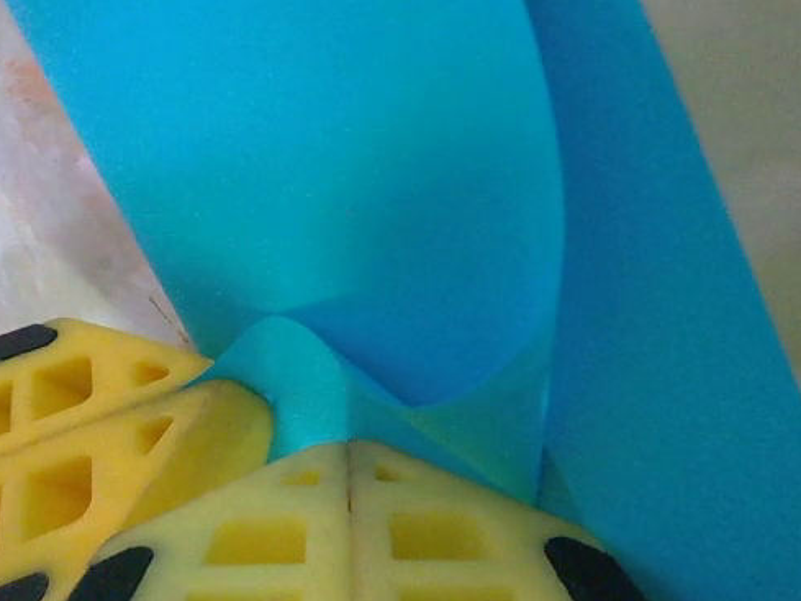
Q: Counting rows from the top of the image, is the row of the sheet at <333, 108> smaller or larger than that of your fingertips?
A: smaller
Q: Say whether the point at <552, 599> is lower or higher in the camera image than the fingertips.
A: lower
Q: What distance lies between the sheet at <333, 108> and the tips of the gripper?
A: 2.1 in
